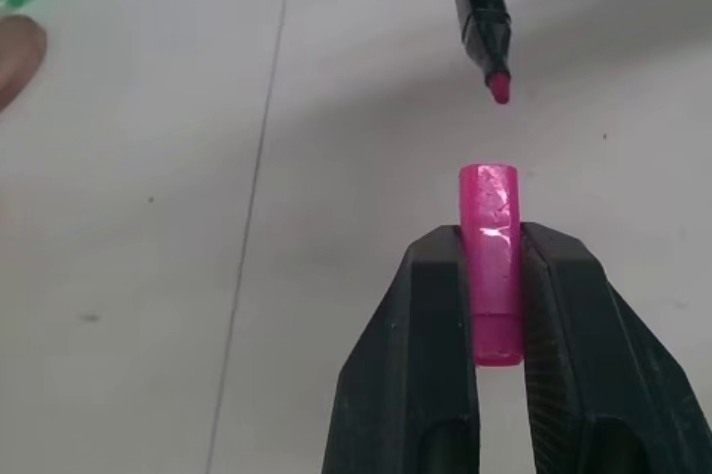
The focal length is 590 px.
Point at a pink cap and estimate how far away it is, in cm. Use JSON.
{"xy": [489, 185], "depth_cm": 9.9}
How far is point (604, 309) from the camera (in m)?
0.073
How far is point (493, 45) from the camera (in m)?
0.125
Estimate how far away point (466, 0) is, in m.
0.128
